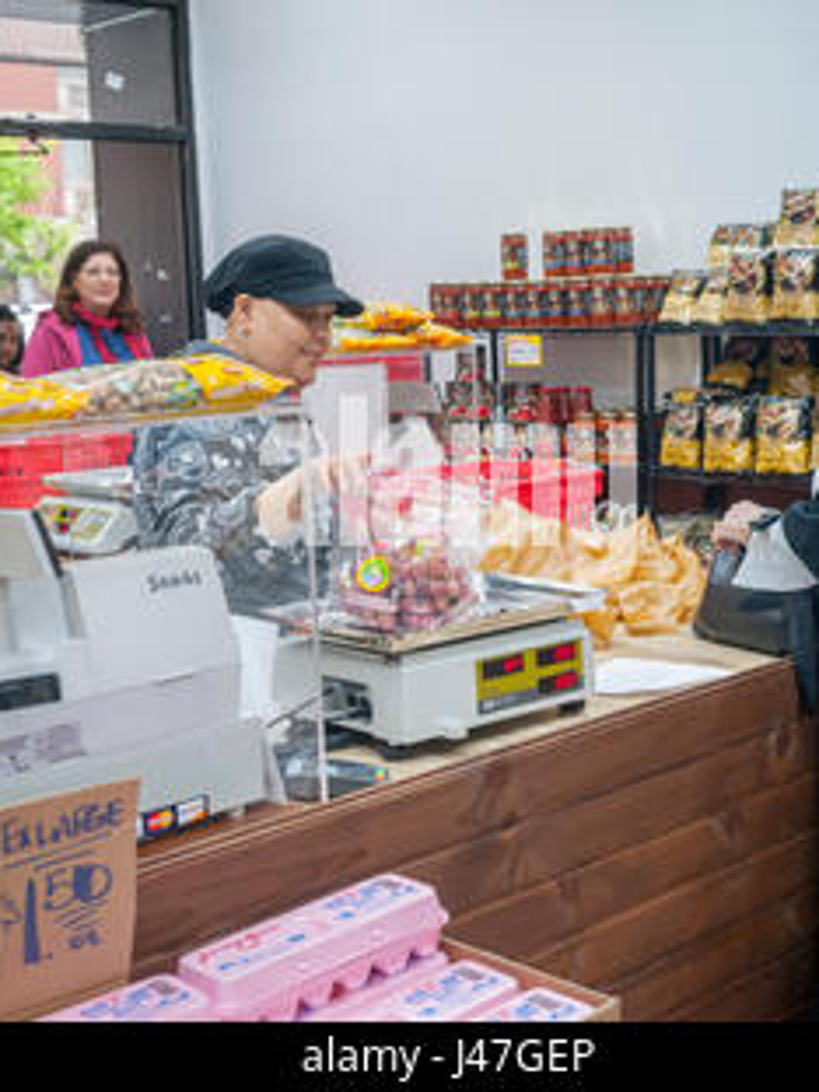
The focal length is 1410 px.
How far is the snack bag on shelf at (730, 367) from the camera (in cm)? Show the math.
Opposite edges: (704, 386), (761, 340)
Real span ~ 24.9 cm
Span in pixels = sqrt((761 - 704)**2 + (386 - 340)**2) = 73 px
Depth = focal length * real span / span in pixels = 1410 * 24.9 / 73 = 480.9 cm
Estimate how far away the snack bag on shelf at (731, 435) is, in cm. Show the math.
Opposite edges: (728, 396), (728, 473)
Real span ~ 25.0 cm
Span in pixels = 473 - 396 = 77 px
Depth = focal length * real span / span in pixels = 1410 * 25.0 / 77 = 457.8 cm
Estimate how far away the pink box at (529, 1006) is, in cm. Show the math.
Opposite edges: (478, 1015), (593, 1015)
Real span ~ 12.3 cm
Span in pixels = 593 - 478 = 115 px
Depth = focal length * real span / span in pixels = 1410 * 12.3 / 115 = 150.8 cm
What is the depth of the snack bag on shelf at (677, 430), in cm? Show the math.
Opposite edges: (683, 390), (680, 470)
Real span ~ 26.8 cm
Span in pixels = sqrt((683 - 680)**2 + (470 - 390)**2) = 80 px
Depth = focal length * real span / span in pixels = 1410 * 26.8 / 80 = 472.4 cm
